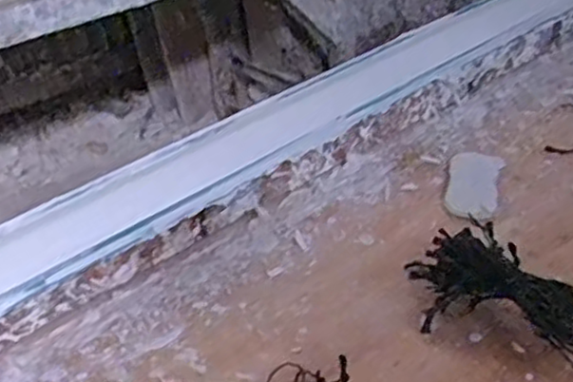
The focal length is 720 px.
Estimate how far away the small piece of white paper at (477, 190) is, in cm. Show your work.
Edge pixels: (476, 152), (464, 219)
True size ≈ 7.0 cm
Size in pixels = sqrt((476 - 464)^2 + (219 - 152)^2) = 68 px
Depth = focal length * true size / size in pixels = 720 * 7.0 / 68 = 74.1 cm
